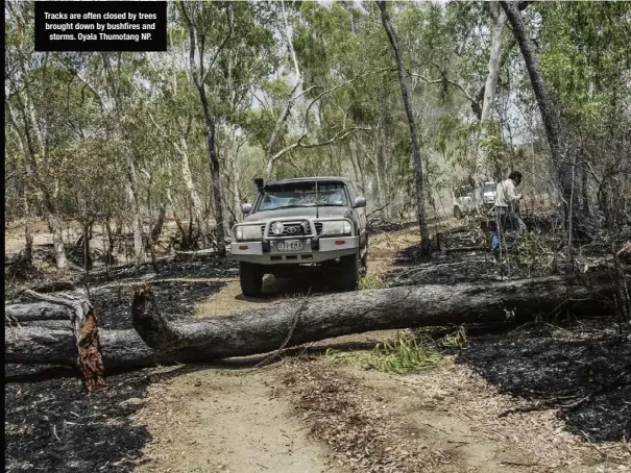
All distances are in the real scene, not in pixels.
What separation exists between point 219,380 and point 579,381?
303 centimetres

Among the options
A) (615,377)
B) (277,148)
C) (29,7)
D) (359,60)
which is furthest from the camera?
(277,148)

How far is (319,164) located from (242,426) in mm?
35170

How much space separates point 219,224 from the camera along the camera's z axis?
555 inches

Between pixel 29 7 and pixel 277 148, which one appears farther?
pixel 277 148

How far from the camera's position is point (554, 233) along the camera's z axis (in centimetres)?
637

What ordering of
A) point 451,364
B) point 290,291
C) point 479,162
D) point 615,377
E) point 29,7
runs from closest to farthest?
point 615,377 → point 451,364 → point 290,291 → point 479,162 → point 29,7

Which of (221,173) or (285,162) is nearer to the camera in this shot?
(221,173)

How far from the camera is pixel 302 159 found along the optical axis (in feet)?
126

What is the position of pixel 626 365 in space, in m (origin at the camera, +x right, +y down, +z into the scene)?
(2.39, 0.99, 4.03)

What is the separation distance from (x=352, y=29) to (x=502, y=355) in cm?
2877

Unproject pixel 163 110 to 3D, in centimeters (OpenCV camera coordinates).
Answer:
(-582, -480, 1992)

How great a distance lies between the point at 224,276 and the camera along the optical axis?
1131cm

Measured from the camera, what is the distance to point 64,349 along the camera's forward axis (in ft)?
15.1

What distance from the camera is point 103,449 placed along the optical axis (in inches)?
140

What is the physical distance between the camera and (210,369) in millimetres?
5122

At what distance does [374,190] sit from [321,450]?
114ft

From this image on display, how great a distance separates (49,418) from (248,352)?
1.88 meters

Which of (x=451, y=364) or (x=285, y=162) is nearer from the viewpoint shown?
(x=451, y=364)

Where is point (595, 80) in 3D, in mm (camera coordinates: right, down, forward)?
(8536, -4762, 15963)

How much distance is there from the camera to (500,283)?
550cm

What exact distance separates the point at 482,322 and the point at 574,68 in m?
12.7

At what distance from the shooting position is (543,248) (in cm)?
625
